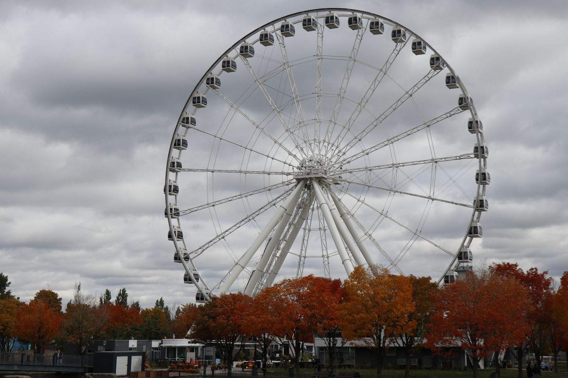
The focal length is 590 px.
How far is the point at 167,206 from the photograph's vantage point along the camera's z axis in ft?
184

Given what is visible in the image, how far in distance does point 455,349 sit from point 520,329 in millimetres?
15059

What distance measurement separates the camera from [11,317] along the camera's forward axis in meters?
75.9

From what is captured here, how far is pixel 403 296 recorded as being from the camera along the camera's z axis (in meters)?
44.9

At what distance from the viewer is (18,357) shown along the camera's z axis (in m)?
51.1

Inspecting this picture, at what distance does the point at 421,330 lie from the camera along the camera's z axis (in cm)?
5136

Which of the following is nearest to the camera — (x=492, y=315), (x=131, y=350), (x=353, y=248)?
(x=492, y=315)

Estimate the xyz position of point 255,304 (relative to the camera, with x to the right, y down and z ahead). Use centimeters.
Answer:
(-265, 1061, 5457)

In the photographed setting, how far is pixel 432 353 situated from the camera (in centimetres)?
5705

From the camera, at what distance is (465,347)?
137 feet

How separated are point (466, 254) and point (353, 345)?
16581mm

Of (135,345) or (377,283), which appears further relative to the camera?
(135,345)

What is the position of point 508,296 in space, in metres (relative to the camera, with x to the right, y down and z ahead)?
(16.40, 7.89, 42.76)

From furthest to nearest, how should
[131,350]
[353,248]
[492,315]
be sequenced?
1. [131,350]
2. [353,248]
3. [492,315]

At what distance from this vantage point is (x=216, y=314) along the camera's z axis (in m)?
55.6

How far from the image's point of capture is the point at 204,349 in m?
72.6

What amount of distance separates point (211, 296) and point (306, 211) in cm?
1300

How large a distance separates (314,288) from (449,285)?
11.6m

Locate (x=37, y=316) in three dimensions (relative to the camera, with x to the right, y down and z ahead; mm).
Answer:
(-31922, 16491, 77759)

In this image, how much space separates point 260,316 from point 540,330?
25504mm

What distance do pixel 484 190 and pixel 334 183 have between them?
12.6m
